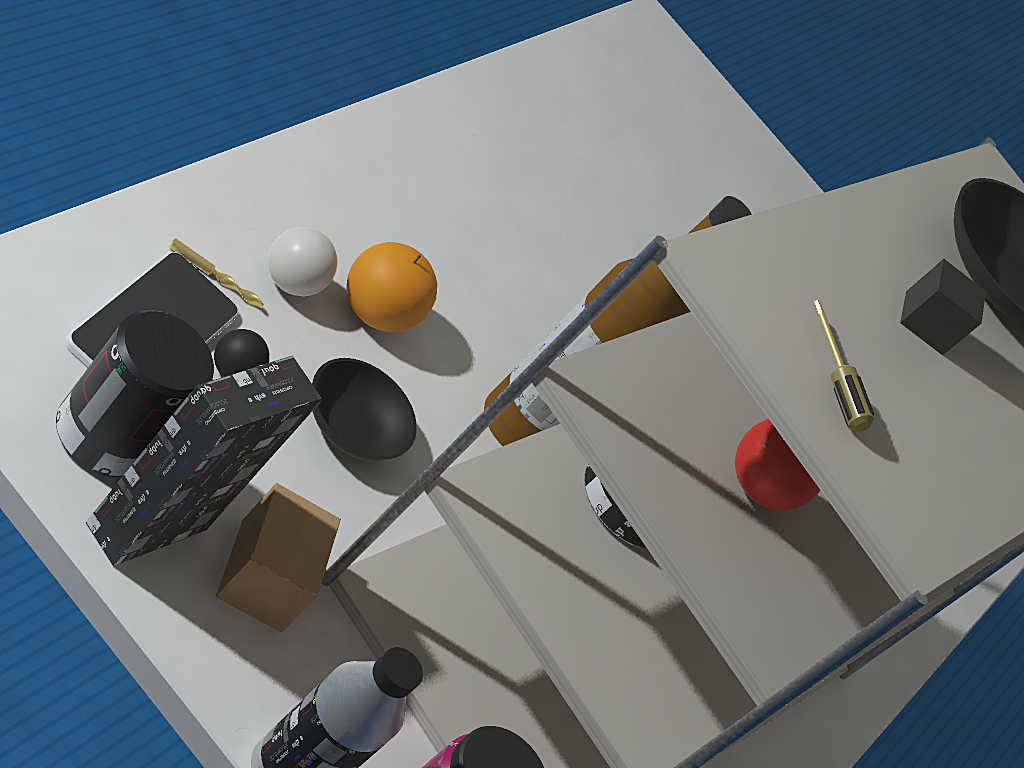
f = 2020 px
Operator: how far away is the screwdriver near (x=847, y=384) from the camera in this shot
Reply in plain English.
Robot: Roughly 4 ft from the viewpoint.
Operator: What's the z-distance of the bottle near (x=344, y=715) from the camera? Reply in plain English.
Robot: That's 4 ft.
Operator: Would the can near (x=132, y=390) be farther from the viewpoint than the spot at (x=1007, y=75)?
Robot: nope
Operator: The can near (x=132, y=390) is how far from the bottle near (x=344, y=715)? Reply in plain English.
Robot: It's about 1 ft.
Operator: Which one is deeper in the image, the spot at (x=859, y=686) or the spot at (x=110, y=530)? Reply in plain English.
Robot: That would be the spot at (x=859, y=686).
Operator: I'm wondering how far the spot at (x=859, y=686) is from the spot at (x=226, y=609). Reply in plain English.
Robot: ~2 ft
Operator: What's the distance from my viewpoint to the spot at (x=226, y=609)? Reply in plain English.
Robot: 5 ft from the camera.
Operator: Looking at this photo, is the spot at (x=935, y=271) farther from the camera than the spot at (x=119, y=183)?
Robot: nope
